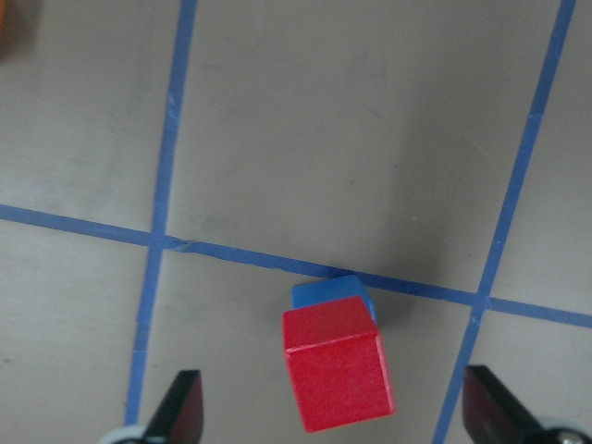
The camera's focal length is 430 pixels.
how far left or right do the fingers have to go to be in line with the red block located at x=334, y=351
Answer: Right: 0.5 centimetres.
Looking down the gripper's axis, how far ahead of the tips is the red block located at x=334, y=351?
[A] 4.3 centimetres [B] 2.6 centimetres
Answer: A
